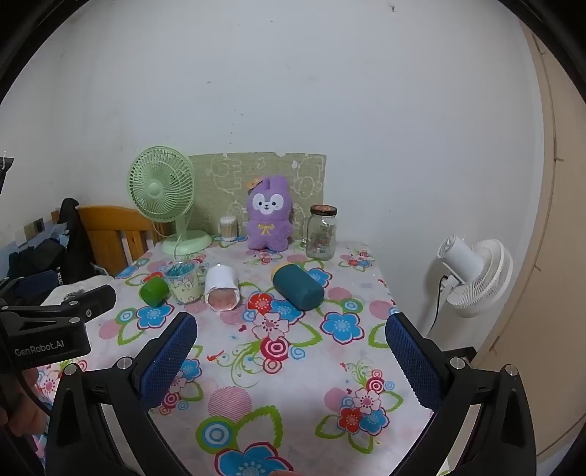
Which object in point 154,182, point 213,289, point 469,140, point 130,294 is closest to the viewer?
point 213,289

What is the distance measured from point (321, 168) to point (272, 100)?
270 millimetres

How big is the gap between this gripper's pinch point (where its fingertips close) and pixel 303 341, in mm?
252

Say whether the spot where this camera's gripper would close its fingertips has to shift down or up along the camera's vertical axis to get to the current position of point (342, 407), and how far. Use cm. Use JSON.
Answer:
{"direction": "down", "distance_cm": 17.0}

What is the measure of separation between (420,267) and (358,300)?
0.480m

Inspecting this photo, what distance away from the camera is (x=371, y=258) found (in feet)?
2.114

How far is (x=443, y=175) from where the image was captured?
634 mm

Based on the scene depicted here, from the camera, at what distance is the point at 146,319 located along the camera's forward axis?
1.201ft

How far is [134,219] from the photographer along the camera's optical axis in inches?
28.83

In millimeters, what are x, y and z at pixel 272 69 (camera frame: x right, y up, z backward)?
(-60, 565, -538)

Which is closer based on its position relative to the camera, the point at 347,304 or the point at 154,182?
the point at 347,304

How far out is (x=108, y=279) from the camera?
648 mm

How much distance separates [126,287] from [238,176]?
48.0 centimetres

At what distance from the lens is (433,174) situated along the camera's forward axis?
637mm

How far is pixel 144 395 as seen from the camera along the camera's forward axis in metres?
0.054

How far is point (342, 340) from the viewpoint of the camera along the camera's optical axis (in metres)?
0.353

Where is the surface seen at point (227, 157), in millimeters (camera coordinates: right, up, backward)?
(-210, 301, -671)

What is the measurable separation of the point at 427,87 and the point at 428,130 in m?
0.166

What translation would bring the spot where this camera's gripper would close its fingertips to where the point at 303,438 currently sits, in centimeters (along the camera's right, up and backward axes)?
(1.2, -18.8, -6.8)

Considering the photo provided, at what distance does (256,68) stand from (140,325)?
767mm

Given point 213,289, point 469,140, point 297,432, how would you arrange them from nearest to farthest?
1. point 297,432
2. point 213,289
3. point 469,140

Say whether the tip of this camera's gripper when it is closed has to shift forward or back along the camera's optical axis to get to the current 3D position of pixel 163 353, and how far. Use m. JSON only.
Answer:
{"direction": "back", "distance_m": 0.056}

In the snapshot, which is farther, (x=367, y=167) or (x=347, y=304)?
(x=367, y=167)

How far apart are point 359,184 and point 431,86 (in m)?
0.472

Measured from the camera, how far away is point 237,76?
55.0 centimetres

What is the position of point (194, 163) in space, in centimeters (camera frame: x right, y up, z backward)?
(-33.4, 29.4, -68.2)
